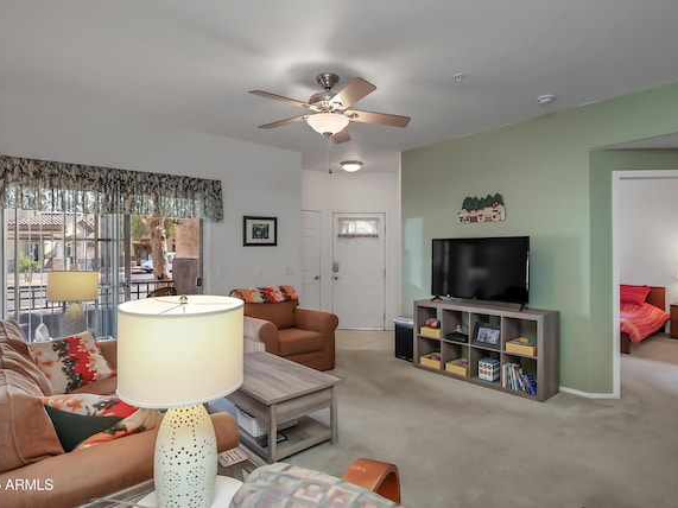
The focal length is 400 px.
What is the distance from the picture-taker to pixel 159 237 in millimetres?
4536

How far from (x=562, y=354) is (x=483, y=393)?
0.83 m

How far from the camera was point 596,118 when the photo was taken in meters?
3.42

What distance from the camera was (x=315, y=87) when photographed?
3124 millimetres

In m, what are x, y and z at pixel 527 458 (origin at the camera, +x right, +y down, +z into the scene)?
(1.20, 1.30, 2.49)

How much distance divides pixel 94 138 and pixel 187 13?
2225mm

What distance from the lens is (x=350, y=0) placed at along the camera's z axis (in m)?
2.06

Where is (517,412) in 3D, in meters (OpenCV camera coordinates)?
(1.46, 1.30, 3.21)

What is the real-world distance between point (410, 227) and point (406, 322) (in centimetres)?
123

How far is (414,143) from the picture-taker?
478cm

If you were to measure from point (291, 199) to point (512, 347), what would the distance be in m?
3.21

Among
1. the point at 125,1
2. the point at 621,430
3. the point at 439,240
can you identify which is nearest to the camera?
the point at 125,1

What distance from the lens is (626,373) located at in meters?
4.18

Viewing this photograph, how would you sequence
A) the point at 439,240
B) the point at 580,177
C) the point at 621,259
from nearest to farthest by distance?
1. the point at 580,177
2. the point at 439,240
3. the point at 621,259

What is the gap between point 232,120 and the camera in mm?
4030

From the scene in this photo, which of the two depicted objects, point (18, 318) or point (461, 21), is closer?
point (461, 21)

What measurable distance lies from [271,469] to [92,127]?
4034mm

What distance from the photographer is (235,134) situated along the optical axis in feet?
14.9

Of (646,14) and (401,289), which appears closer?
(646,14)

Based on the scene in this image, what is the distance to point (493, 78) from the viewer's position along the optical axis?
116 inches

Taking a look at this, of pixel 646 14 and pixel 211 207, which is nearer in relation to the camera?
pixel 646 14

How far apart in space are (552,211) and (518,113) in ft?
3.27

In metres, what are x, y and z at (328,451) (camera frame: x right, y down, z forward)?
(-0.07, 1.30, 2.61)
